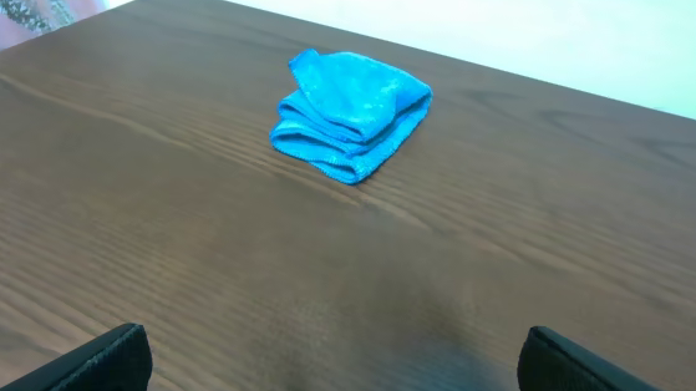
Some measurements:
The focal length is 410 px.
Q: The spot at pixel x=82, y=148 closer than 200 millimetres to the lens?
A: no
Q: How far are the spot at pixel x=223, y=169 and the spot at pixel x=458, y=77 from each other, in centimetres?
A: The segment joining the spot at pixel x=223, y=169 and the spot at pixel x=458, y=77 has a length of 34.2 centimetres.
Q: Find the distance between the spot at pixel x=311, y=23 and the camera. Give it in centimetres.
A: The range from the camera to the spot at pixel x=311, y=23 is 61.7 centimetres.
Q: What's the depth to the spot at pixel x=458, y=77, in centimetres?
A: The spot at pixel x=458, y=77 has a depth from the camera of 53.6 centimetres.
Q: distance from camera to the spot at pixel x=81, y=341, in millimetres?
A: From where the picture was taken, the spot at pixel x=81, y=341 is about 222 millimetres away.
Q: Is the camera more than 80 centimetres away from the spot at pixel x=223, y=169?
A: no
